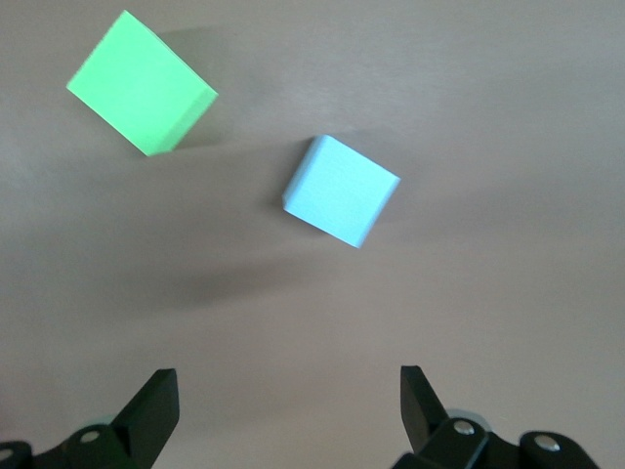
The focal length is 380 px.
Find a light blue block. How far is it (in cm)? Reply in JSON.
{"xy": [339, 191], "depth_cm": 26.6}
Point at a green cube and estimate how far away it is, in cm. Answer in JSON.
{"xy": [133, 80], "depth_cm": 23.0}
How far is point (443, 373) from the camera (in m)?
0.387
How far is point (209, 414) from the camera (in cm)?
37.0
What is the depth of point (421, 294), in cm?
36.0
